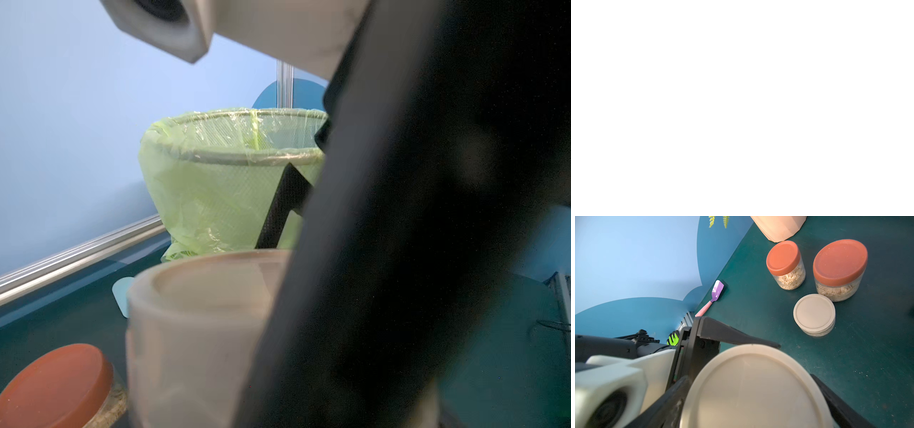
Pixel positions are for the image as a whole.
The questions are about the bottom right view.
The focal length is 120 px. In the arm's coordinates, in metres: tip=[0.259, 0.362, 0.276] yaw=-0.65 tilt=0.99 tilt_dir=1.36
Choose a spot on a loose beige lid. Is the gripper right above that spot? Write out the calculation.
Loose beige lid: pixel (814, 313)
Spot straight below the gripper: (802, 373)
Offset right in the picture: about 0.054 m
Offset up in the picture: about 0.112 m
Picture right, in the arm's axes = (cos(yaw), sin(yaw)) = (cos(-0.65), sin(-0.65)) = (0.796, -0.605)
Picture up, in the arm's axes = (-sin(yaw), cos(yaw)) = (0.605, 0.796)
Move = offset right * picture right + offset up * picture up = 0.054 * (0.796, -0.605) + 0.112 * (0.605, 0.796) = (0.111, 0.056) m
Goal = tip + move = (0.259, 0.362) + (0.111, 0.056) = (0.370, 0.418) m
Distance to move = sqrt(0.111^2 + 0.056^2) = 0.124 m
Lined up (within 0.02 m)? 0.124 >= 0.02, so no
